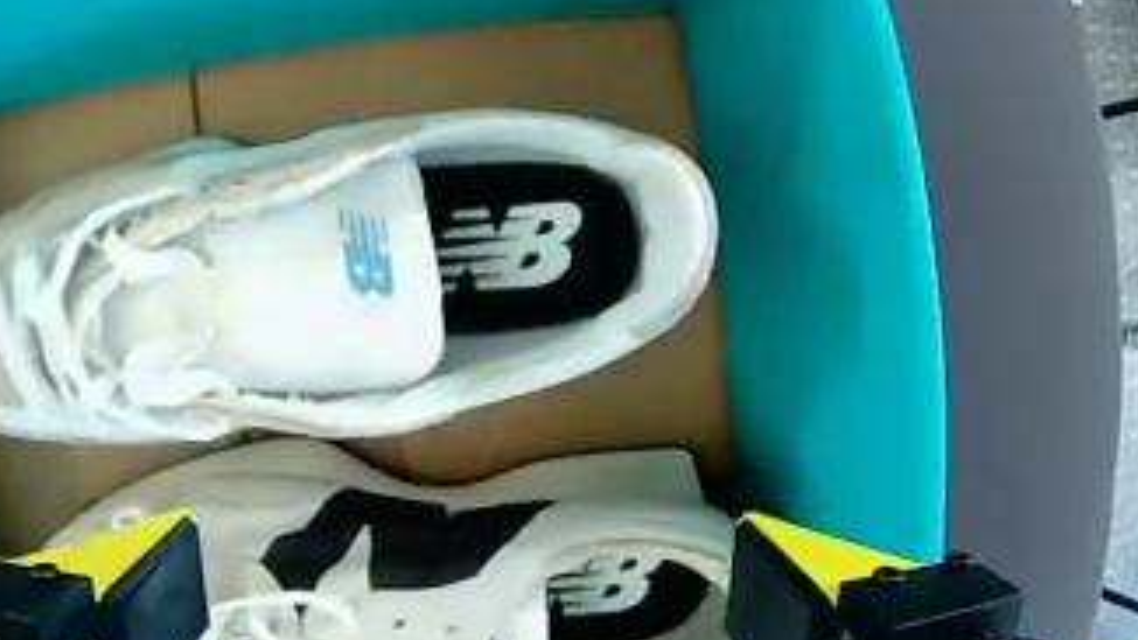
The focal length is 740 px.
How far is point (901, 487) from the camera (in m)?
0.19
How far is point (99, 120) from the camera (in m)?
0.28
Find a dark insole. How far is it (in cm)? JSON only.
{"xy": [533, 236], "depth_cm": 25.6}
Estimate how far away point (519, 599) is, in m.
0.20
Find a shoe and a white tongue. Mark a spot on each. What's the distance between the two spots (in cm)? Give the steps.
Shoe: at (393, 274), depth ≈ 19.6 cm
White tongue: at (316, 299), depth ≈ 19.7 cm
Gap across the image ≈ 2.2 cm
Depth gap = 19.7 - 19.6 = 0.1 cm
Straight-line distance = √(gap across the image² + depth gap²) = √(2.2² + 0.1²) = 2.2 cm
